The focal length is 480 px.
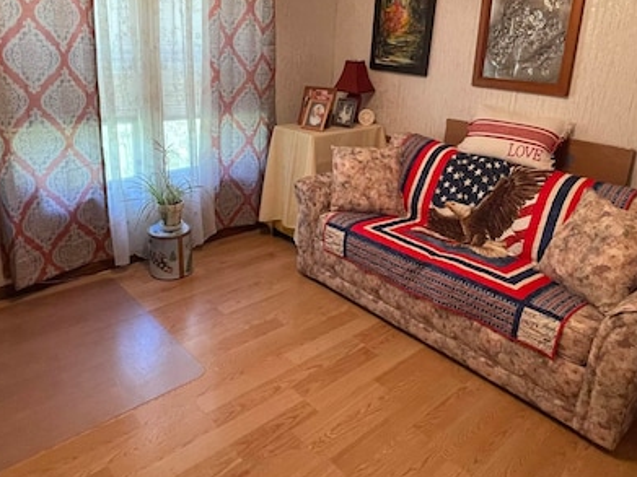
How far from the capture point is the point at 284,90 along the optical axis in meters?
3.51

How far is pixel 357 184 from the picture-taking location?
2809mm

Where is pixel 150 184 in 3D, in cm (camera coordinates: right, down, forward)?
(-105, -35, 301)

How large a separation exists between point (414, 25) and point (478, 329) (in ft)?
6.72

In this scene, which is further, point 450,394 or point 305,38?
point 305,38

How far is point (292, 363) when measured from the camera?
230 cm

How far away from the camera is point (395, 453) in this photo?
1.87 meters

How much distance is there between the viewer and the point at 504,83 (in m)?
2.76

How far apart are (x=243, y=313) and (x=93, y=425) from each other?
36.3 inches

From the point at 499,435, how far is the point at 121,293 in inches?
81.2

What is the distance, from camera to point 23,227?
8.58 feet

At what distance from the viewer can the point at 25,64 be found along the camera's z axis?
7.69ft

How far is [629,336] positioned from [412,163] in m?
1.49

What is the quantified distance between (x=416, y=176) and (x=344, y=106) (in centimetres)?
95

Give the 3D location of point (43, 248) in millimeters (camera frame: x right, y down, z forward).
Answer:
(-1542, 44, 2726)

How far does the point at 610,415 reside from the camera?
1825 millimetres

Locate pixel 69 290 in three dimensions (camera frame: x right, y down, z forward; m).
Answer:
(-1.44, 0.29, 2.83)

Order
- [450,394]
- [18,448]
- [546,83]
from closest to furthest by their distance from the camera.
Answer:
[18,448], [450,394], [546,83]

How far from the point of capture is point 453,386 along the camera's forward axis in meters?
2.21

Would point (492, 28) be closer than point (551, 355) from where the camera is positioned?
No

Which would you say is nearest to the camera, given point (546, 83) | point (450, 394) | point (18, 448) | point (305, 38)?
point (18, 448)

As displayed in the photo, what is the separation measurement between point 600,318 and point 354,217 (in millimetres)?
1297

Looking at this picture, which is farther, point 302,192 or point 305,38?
point 305,38
